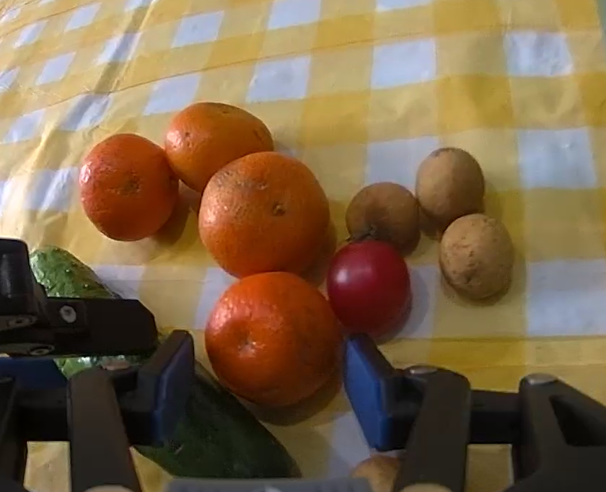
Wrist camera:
Q1. Tell me the distance from the viewpoint to the point at x=560, y=459. I need it in cm. Digits only.
A1. 6.4

Q2. In this picture, how far from the camera is the point at x=400, y=14 (cm)? Digits only.
A2. 25.1

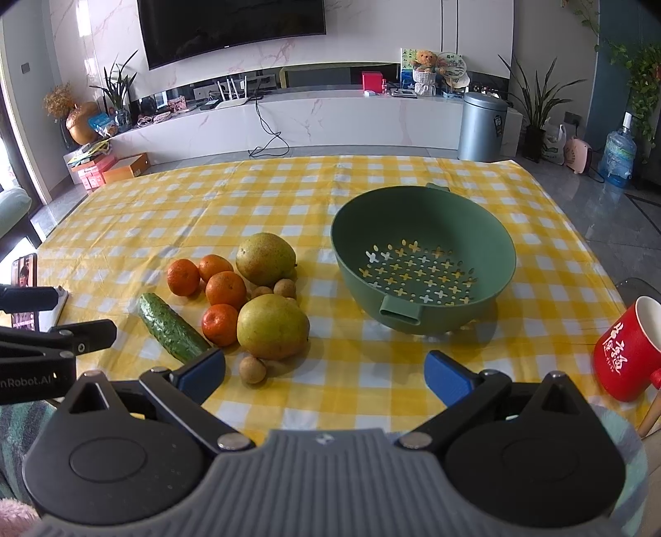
Q3. Tell me the distance from the viewpoint to the point at x=496, y=38. I need it in cm. Digits only.
A3. 126.7

Q4. In this picture, how far from the camera is the point at x=579, y=330 (cm)? Digits only.
A4. 28.0

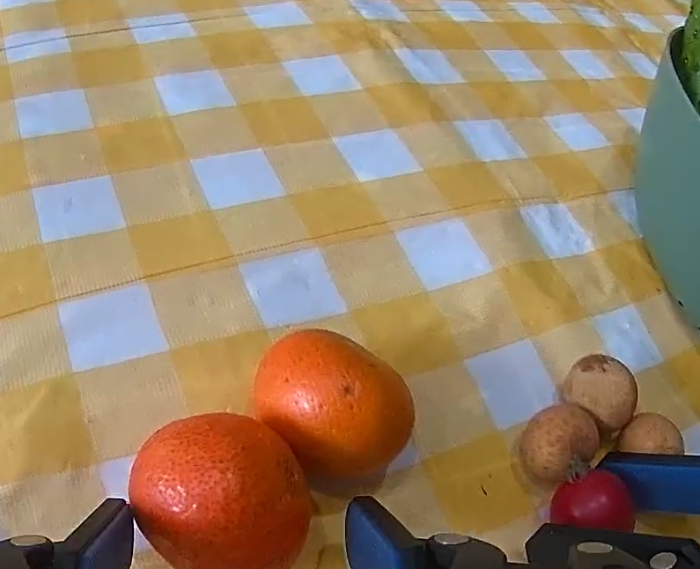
Q5. Tell me the distance from the viewpoint to the point at x=509, y=241. I need it in cm. Digits only.
A5. 26.2

Q6. In this picture, how far from the camera is the point at x=1, y=516 (cm)? Digits only.
A6. 15.2

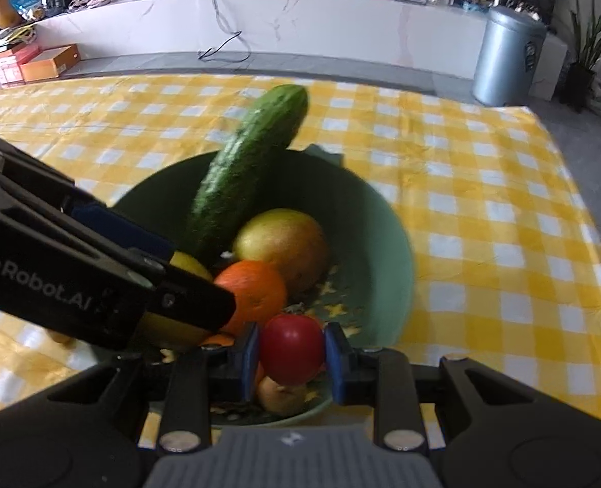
Q7. Tell me the distance from the viewpoint to the point at x=363, y=82. I need it in cm. Digits only.
A7. 140.0

Q8. In this picture, how far from the camera is the point at x=358, y=362 (cm)? Digits only.
A8. 10.5

